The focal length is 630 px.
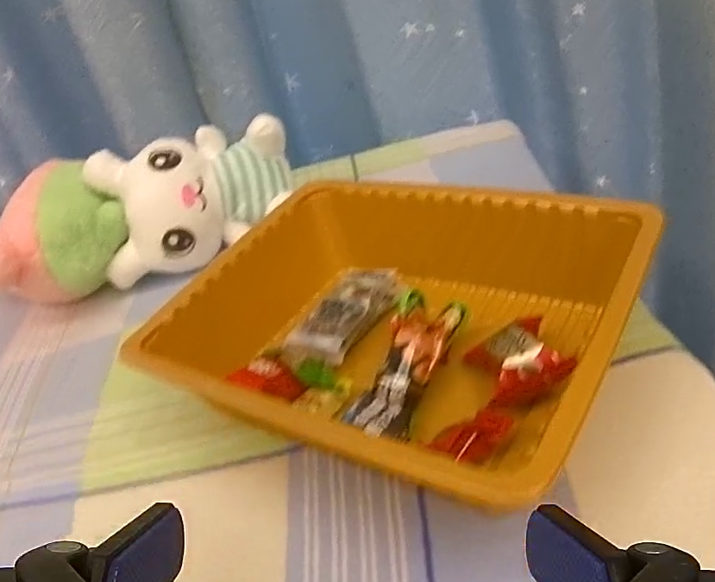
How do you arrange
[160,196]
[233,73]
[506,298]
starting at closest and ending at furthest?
[506,298], [160,196], [233,73]

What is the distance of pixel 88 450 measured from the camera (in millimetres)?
420

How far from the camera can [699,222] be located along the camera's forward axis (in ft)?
2.70

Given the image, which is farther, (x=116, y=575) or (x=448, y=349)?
(x=448, y=349)

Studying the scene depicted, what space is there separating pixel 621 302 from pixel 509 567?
0.449 feet

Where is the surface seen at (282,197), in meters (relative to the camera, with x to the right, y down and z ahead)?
(-0.067, -0.085, 0.577)

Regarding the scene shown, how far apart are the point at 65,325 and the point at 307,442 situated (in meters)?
0.33

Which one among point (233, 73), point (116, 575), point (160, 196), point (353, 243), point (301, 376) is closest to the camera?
point (116, 575)

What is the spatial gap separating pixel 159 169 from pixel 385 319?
251 mm

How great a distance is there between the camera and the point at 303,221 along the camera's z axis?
486 millimetres

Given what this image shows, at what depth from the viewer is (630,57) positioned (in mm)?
753

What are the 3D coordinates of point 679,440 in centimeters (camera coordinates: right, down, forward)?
(16.7, 7.4, 29.9)

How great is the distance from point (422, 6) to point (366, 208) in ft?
1.07

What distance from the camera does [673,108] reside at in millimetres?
773

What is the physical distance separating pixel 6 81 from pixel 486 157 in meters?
0.60

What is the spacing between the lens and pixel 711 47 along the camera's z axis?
661 millimetres

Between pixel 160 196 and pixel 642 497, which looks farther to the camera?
pixel 160 196

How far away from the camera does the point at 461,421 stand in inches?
12.99

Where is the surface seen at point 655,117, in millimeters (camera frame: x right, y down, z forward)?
(403, -244, 798)

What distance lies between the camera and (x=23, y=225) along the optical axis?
535mm

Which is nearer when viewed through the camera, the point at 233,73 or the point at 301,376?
the point at 301,376

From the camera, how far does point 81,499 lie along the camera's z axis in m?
0.38

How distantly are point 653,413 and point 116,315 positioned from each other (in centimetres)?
45.0
